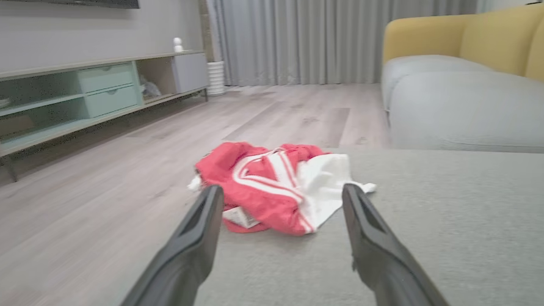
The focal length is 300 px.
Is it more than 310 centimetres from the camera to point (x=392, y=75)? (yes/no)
no

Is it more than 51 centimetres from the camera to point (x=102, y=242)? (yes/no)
yes

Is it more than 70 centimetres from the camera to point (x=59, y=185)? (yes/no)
yes

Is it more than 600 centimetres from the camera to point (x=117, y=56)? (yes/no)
no

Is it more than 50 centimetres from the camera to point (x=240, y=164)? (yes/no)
no

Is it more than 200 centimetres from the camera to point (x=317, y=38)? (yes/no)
yes

